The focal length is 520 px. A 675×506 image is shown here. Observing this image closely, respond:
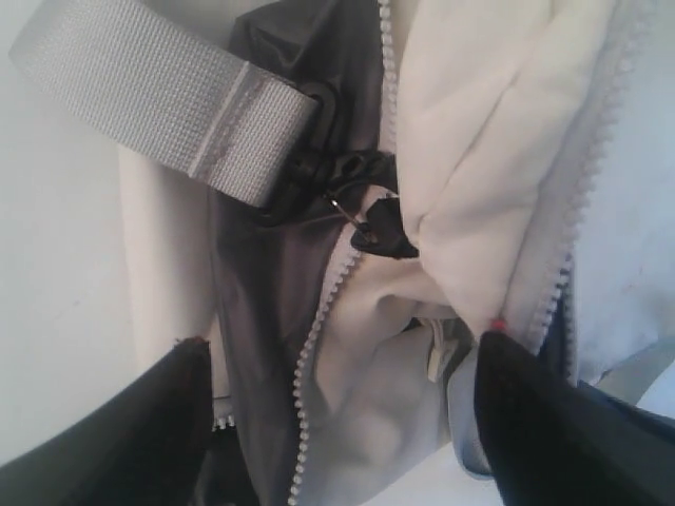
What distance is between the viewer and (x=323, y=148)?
0.149 m

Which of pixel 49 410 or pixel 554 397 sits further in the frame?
pixel 49 410

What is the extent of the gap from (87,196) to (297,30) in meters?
0.090

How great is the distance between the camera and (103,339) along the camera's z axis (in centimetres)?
18.8

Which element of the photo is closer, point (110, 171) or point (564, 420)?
point (564, 420)

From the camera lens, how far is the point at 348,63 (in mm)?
151

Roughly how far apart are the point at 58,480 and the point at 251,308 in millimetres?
94

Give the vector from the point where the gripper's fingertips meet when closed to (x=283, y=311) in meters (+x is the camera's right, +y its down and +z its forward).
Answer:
(-0.018, -0.006, 0.043)

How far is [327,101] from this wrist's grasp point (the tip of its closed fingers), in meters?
0.074

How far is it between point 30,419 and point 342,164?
0.138 m

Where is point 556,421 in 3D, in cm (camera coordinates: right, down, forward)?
(3.8, 3.3, 8.9)

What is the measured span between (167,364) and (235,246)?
6.2 cm

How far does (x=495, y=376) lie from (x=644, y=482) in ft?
0.170

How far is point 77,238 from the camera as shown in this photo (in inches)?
6.95

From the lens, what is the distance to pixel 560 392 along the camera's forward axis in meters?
0.090

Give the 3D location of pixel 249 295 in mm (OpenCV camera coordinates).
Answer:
(-26, 20, 158)

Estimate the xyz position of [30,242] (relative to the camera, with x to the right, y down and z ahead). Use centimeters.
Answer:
(-9.8, 0.4, 16.9)

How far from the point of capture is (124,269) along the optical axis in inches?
7.37

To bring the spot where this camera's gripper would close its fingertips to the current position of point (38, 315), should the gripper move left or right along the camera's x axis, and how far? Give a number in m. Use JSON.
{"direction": "left", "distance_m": 0.100}

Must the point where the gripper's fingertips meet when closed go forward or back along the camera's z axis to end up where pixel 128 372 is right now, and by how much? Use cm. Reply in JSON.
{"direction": "forward", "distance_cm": 7.6}

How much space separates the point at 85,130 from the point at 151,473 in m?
0.120

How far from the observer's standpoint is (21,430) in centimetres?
17.8

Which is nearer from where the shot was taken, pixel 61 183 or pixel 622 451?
pixel 622 451

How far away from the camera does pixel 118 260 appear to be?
18.5cm

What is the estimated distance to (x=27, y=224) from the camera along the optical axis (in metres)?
0.167
